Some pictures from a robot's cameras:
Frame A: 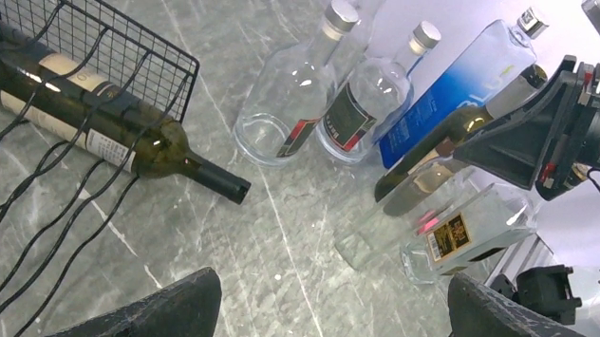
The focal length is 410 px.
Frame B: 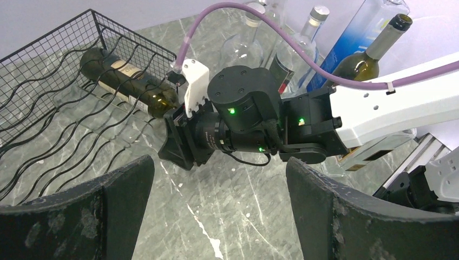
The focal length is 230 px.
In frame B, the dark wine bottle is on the left.
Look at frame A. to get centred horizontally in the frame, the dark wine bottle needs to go left.
